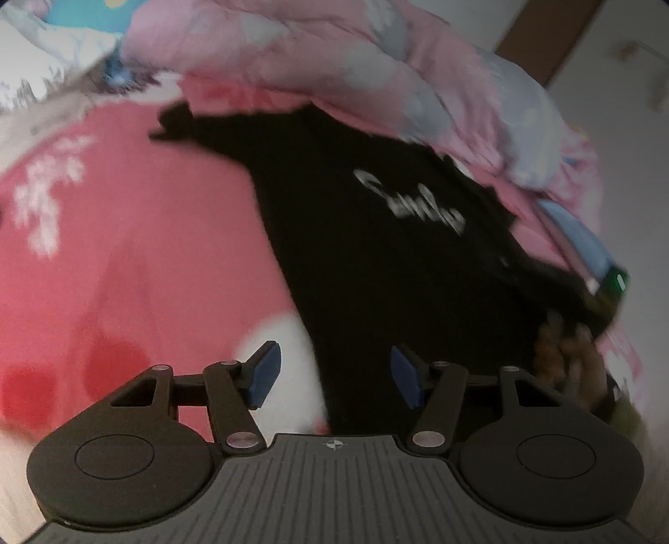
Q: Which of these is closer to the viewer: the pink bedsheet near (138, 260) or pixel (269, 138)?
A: pink bedsheet near (138, 260)
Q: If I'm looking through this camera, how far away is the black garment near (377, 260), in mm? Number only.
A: 287
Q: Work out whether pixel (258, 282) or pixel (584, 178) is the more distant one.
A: pixel (584, 178)
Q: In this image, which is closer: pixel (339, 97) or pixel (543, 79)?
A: pixel (339, 97)
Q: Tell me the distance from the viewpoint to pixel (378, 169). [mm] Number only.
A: 414
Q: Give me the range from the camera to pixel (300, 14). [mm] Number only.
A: 375
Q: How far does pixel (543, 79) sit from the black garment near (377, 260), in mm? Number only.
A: 2139
